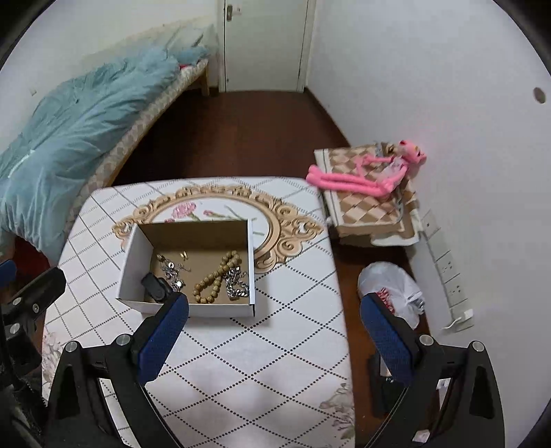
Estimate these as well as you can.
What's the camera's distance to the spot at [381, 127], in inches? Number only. 34.9
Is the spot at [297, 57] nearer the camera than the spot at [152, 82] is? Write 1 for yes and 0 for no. 0
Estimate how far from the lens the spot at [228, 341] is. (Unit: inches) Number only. 9.9
